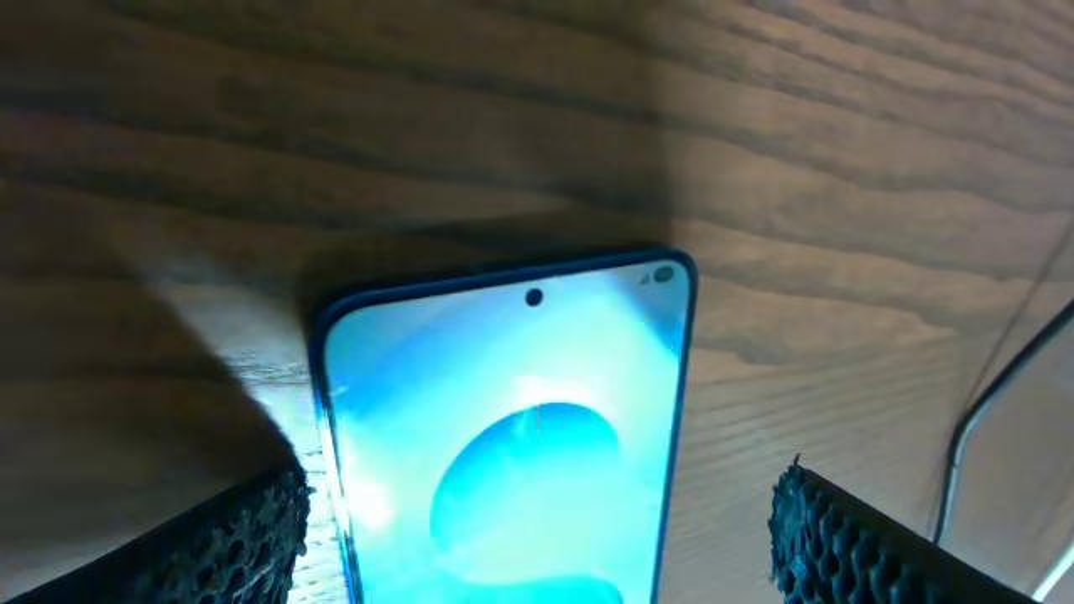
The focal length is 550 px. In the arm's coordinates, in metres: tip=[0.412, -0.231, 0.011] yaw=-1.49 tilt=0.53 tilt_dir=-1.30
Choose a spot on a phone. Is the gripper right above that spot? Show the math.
Phone: at (500, 374)
Spot straight below the gripper: (502, 455)
Error right in the picture ≈ -0.001 m
Error up in the picture ≈ 0.018 m
Picture right, in the arm's axes = (cos(yaw), sin(yaw)) = (cos(-1.49), sin(-1.49)) = (0.081, -0.997)
Picture up, in the arm's axes = (-sin(yaw), cos(yaw)) = (0.997, 0.081)
Move = error right × picture right + error up × picture up = -0.001 × (0.081, -0.997) + 0.018 × (0.997, 0.081) = (0.018, 0.002) m
Goal = tip + move = (0.412, -0.231) + (0.018, 0.002) = (0.430, -0.229) m
Length of the move = √(0.018² + 0.002²) = 0.018 m
Lined up (within 0.02 m)? 0.018 < 0.02, so yes
